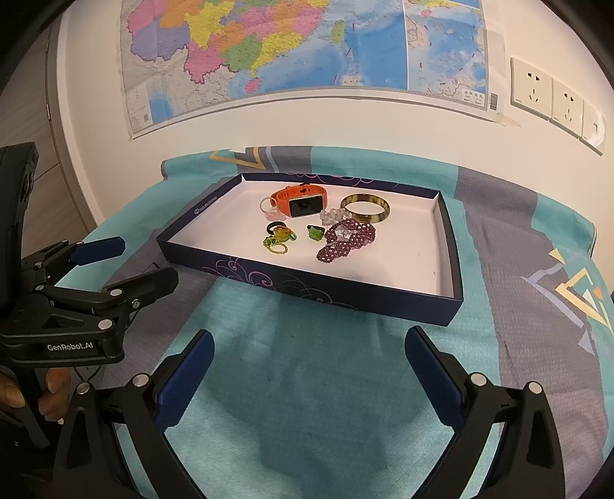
[request] Locate the tray with one point.
[reply] x=345, y=296
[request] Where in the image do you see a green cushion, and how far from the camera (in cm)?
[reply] I can't tell, because I don't see any green cushion.
[request] Okay, pixel x=382, y=182 versus pixel x=366, y=301: which one's closer to the camera? Tell me briefly.
[reply] Closer: pixel x=366, y=301
[request] Is pixel x=187, y=217 located more distant from the camera compared to pixel x=134, y=327?
[reply] Yes
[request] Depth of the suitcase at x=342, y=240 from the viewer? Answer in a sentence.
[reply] I can't answer that: there isn't a suitcase in the photo.
